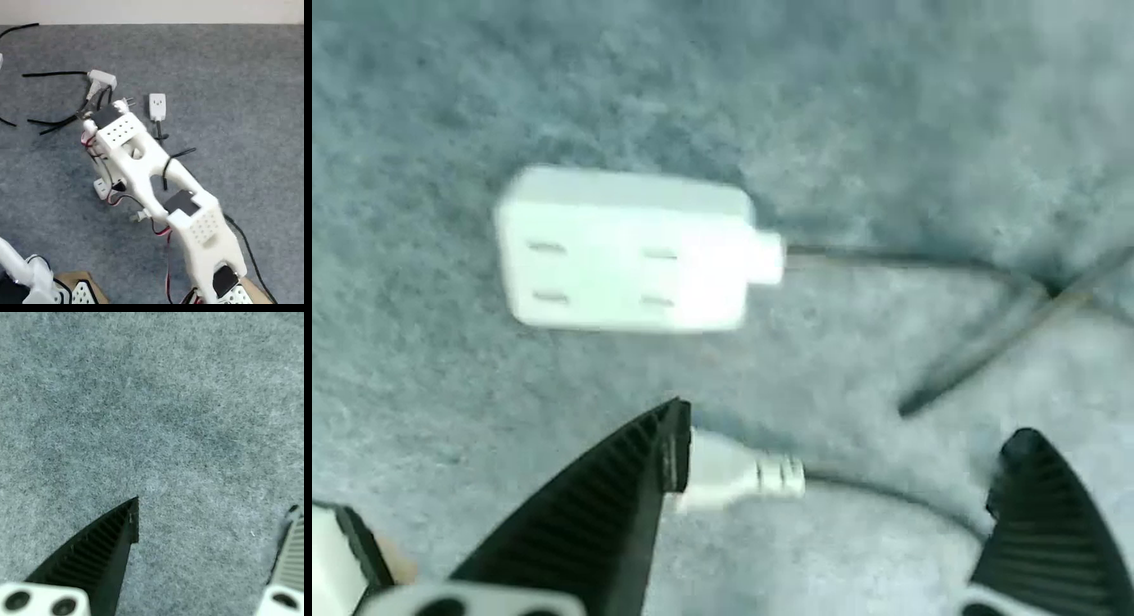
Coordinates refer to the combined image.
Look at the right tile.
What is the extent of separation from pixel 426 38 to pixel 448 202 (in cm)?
3.4

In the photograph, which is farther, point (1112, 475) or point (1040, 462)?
point (1112, 475)

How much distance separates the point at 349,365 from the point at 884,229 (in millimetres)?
142

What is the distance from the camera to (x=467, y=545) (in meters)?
0.207

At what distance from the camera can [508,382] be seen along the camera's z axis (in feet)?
0.520

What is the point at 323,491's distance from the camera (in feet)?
0.609

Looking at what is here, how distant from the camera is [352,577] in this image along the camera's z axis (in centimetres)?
20.5

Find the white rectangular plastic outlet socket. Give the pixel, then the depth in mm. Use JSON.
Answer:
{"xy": [627, 250], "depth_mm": 111}

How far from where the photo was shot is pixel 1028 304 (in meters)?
0.140

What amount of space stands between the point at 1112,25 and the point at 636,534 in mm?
121

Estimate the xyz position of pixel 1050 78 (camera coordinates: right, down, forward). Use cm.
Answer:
(5.9, -4.3, 10.9)

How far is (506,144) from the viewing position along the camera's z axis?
0.118 metres

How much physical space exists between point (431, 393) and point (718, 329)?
82 millimetres

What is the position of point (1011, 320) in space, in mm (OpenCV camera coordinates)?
(68, 3, 143)

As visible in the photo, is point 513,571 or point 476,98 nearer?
point 513,571

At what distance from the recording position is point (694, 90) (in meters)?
0.110

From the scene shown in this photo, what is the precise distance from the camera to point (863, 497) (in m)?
0.188

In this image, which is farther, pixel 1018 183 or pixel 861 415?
pixel 861 415
